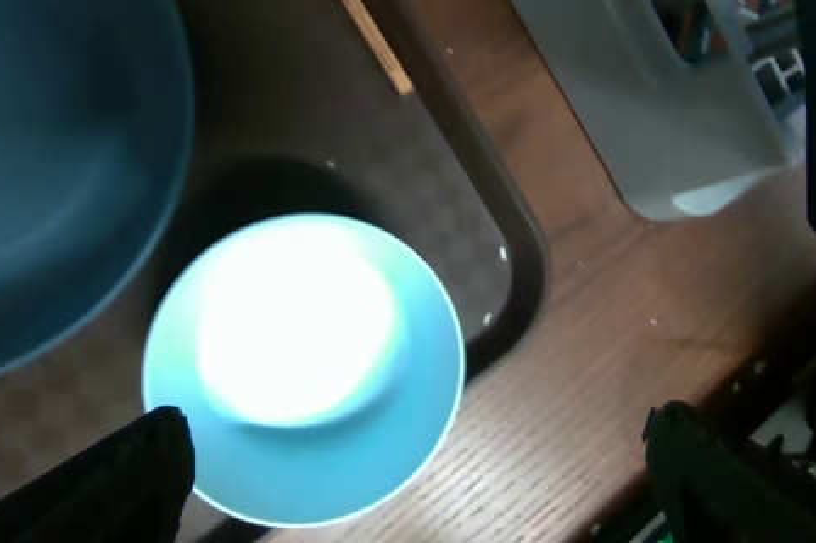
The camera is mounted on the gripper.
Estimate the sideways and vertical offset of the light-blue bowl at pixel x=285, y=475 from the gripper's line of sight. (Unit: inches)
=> left by 2.1 inches / down by 4.7 inches
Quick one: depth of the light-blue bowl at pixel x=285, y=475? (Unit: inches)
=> around 9.1 inches
